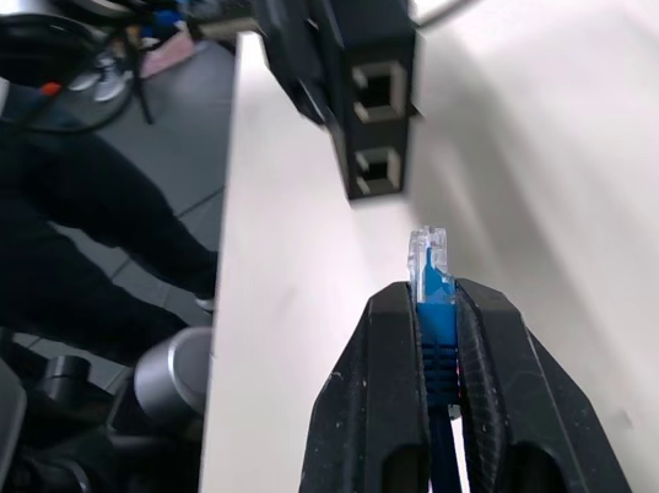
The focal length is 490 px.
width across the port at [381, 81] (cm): 1.3
